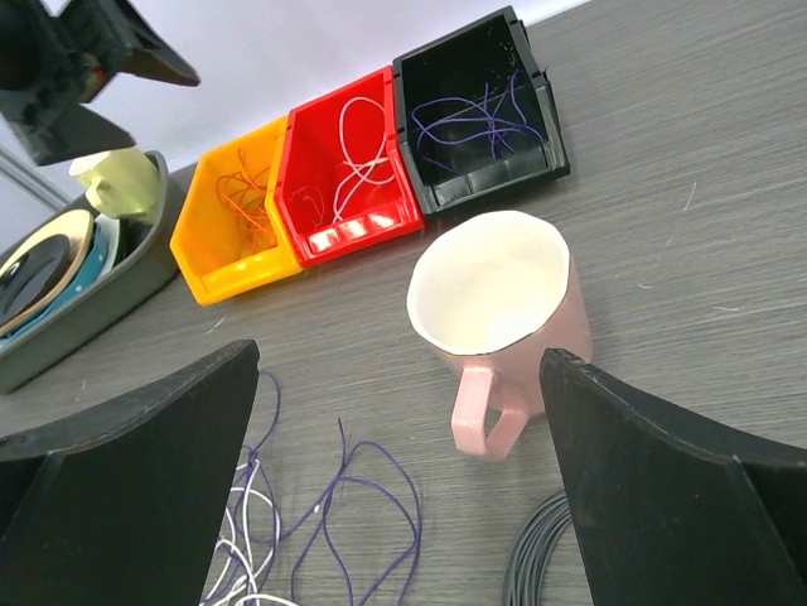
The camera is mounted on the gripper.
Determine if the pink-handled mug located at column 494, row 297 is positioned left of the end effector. no
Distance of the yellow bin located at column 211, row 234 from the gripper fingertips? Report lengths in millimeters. about 426 millimeters
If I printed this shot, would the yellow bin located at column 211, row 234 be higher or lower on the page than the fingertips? higher
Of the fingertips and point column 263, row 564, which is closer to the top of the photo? the fingertips
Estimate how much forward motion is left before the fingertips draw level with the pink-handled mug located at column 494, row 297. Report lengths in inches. about 4.0 inches
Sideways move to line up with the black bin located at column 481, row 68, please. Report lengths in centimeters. 7.4 centimeters to the right
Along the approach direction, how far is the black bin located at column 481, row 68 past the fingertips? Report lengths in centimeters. about 39.6 centimeters
